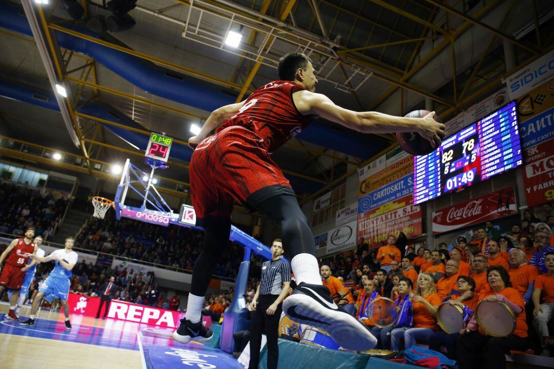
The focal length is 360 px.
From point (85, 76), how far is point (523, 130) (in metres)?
16.7

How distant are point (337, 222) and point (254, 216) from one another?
38.4 feet

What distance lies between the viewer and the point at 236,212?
27750 mm

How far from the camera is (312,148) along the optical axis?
18609 millimetres

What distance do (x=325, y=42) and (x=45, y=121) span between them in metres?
19.3

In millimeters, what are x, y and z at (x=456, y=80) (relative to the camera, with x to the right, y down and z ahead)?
(5906, -3413, 11898)

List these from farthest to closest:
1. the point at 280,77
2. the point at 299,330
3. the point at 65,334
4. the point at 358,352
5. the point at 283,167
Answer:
the point at 283,167
the point at 299,330
the point at 65,334
the point at 358,352
the point at 280,77

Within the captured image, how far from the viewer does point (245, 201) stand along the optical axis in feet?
5.69

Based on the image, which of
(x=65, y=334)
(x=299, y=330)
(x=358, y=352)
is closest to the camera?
(x=358, y=352)

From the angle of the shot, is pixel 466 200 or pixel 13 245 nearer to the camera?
pixel 13 245

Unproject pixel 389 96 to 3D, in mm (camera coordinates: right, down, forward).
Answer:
(4526, -3563, 14586)

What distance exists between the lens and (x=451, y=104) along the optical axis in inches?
438

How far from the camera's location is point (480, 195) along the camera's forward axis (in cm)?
948

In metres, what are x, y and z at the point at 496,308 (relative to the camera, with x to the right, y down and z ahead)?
(2.14, 1.21, 3.52)

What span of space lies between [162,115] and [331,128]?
9.23 m

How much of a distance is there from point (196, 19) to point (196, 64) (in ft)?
6.54

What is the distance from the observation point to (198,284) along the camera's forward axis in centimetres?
221

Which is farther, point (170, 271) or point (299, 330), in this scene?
point (170, 271)

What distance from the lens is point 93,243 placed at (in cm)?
2144

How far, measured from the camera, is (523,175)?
26.7ft

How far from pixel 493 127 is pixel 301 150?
1092 cm

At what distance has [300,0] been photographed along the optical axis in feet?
39.8

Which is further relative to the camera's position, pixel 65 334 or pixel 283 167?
pixel 283 167
